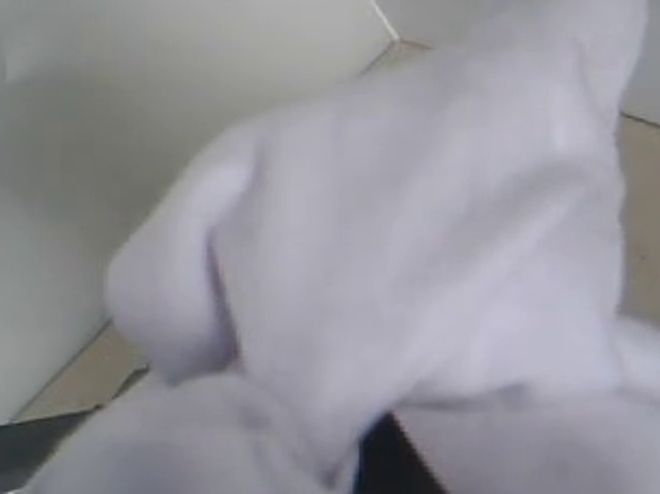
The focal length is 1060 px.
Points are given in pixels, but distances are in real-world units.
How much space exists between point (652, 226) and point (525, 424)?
2.098ft

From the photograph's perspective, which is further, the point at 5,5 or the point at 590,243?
the point at 5,5

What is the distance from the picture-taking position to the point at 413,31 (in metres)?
1.044

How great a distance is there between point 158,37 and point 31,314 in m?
0.282

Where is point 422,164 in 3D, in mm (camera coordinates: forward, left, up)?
(118, -10, 9)

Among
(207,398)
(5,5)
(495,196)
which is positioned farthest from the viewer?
(5,5)

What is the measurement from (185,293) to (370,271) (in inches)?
0.76

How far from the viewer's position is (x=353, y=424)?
105 millimetres

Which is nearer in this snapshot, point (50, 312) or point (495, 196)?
point (495, 196)

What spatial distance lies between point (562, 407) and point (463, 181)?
0.033 meters

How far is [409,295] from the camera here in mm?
112

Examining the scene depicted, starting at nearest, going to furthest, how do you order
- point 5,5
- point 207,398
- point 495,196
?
point 207,398, point 495,196, point 5,5

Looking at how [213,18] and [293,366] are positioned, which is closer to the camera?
[293,366]

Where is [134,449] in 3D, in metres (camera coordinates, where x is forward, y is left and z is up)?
(0.084, 0.015, -0.016)

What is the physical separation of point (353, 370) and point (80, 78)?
854mm

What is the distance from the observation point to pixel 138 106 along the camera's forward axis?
3.152 feet

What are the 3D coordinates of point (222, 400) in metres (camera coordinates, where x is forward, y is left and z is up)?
(0.095, 0.010, -0.014)

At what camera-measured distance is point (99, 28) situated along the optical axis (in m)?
0.910

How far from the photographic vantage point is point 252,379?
0.104 metres

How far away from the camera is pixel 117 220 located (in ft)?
3.259

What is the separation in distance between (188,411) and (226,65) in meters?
0.929

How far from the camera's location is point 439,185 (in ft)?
0.388

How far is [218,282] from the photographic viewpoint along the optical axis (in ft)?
0.361
